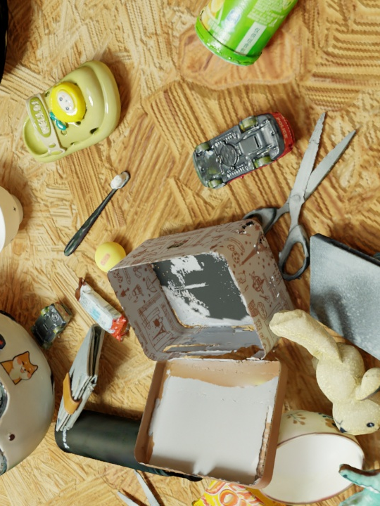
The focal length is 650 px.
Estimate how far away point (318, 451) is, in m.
0.65
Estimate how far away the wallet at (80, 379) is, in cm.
91.2
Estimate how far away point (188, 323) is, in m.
0.64
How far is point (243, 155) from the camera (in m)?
0.64
